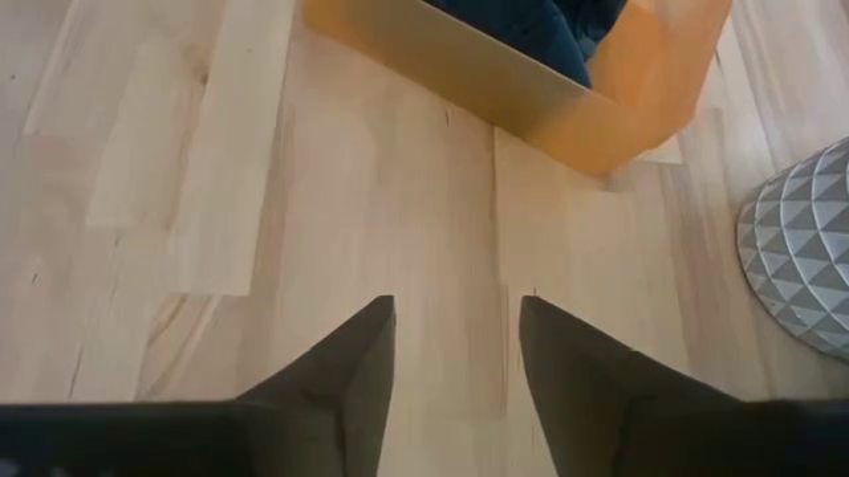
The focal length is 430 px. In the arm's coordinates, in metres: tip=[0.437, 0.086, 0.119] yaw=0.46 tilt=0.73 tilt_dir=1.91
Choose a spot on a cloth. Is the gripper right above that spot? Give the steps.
Cloth: pixel (555, 31)
Where the gripper would land: (417, 362)
Error right in the image ≈ 0.068 m
Error up in the image ≈ 0.168 m
Image right, in the arm's axes = (cos(yaw), sin(yaw)) = (cos(0.46), sin(0.46)) = (0.896, 0.444)
Image up, in the arm's axes = (-sin(yaw), cos(yaw)) = (-0.444, 0.896)
Move = error right × image right + error up × image up = 0.068 × (0.896, 0.444) + 0.168 × (-0.444, 0.896) = (-0.014, 0.181) m
New position = tip + move = (0.437, 0.086) + (-0.014, 0.181) = (0.423, 0.267) m
Length of the move = √((-0.014)² + 0.181²) = 0.182 m
Lined up (within 0.02 m)? 0.182 ≥ 0.02, so no
